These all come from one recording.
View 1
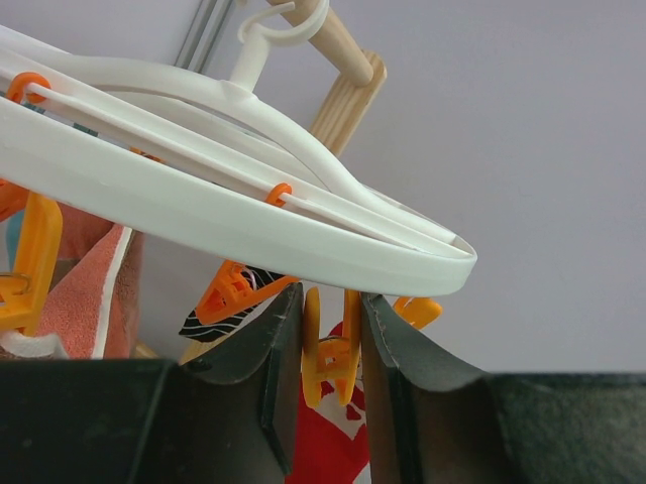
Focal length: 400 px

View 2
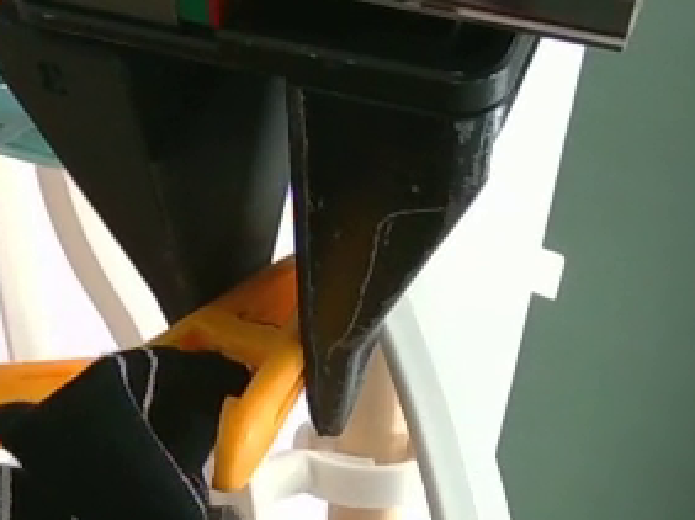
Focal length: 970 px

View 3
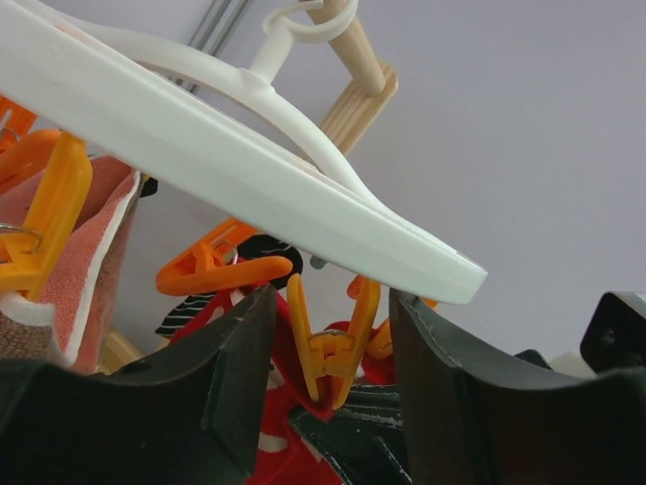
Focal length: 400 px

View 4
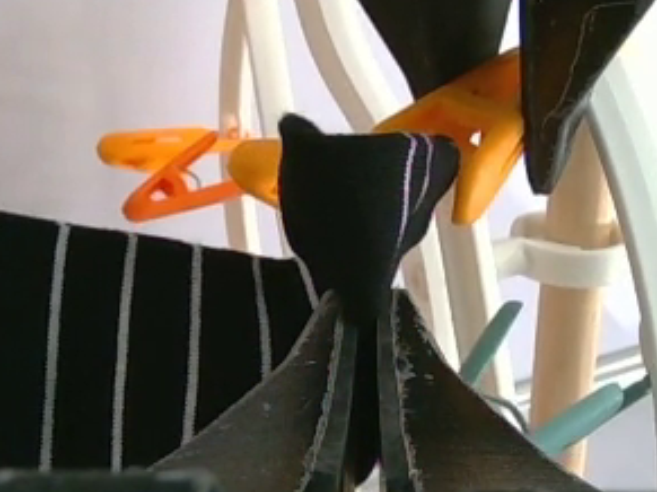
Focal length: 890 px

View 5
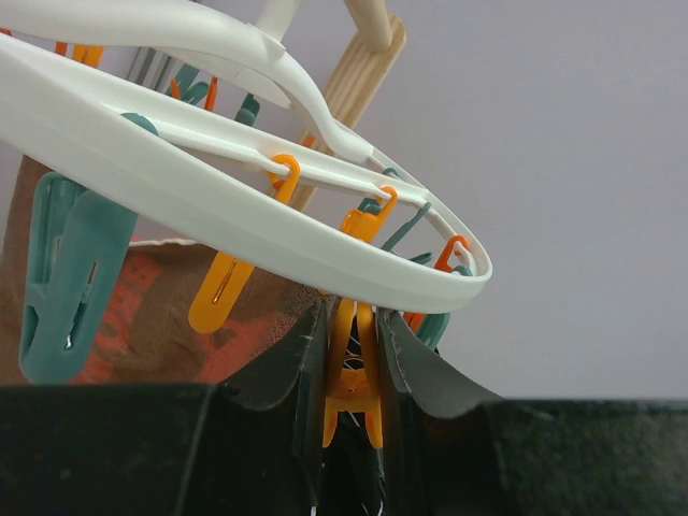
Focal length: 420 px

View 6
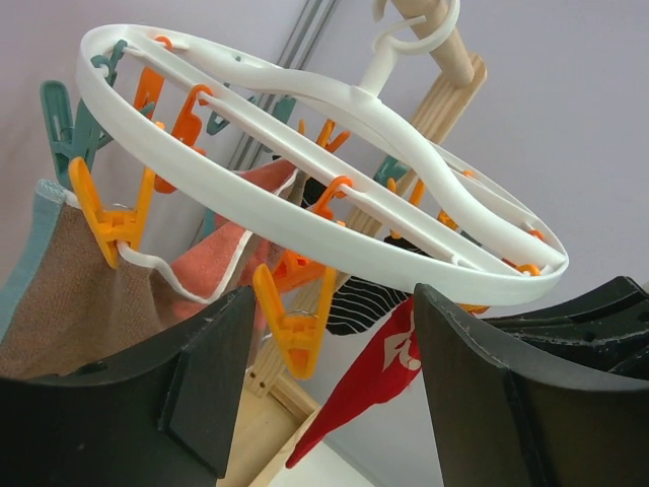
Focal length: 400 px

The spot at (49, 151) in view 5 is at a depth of 0.080 metres.
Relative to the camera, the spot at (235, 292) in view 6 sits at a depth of 0.131 metres.
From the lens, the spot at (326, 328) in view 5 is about 0.121 metres away.
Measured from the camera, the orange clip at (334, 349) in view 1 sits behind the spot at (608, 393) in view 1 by 0.107 metres.
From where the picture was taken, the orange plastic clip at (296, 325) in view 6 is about 0.174 metres away.
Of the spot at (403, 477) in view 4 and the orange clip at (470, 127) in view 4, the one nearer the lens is the spot at (403, 477) in view 4.
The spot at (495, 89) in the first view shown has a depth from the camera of 0.497 metres.
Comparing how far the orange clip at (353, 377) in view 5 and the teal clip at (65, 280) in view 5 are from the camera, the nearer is the teal clip.
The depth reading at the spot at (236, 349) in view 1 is 0.085 metres.
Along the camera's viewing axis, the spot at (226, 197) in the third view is 0.086 metres out.
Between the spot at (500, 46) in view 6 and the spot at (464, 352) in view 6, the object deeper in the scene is the spot at (500, 46) in view 6.
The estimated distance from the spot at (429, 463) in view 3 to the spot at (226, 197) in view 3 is 0.074 metres.
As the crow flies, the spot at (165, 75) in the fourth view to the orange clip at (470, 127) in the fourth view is 0.367 metres.
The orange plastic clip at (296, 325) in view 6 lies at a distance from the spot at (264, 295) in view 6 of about 0.020 metres.
